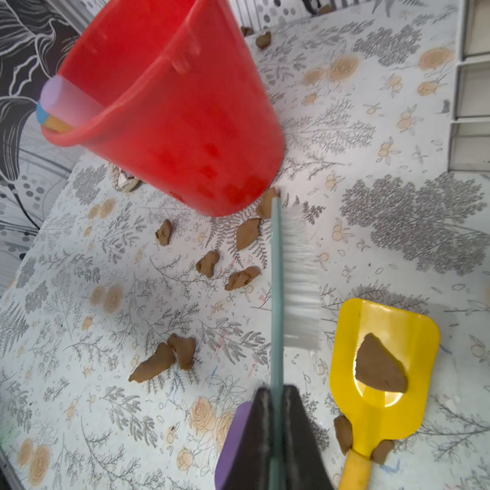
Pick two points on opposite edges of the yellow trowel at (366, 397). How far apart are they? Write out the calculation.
Physical span ≈ 6.6 cm
Opposite edges: (332, 391), (424, 407)
Span in pixels = sqrt((424 - 332)^2 + (407 - 391)^2) = 93 px
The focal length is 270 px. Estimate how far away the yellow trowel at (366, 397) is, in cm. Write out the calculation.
Distance = focal length * physical span / span in pixels = 270 * 6.6 / 93 = 19.2 cm
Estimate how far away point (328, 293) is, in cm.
26.2
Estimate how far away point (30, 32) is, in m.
0.579
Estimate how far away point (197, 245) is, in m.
0.363
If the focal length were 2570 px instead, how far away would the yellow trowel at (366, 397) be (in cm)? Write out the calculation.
Distance = focal length * physical span / span in pixels = 2570 * 6.6 / 93 = 182.4 cm
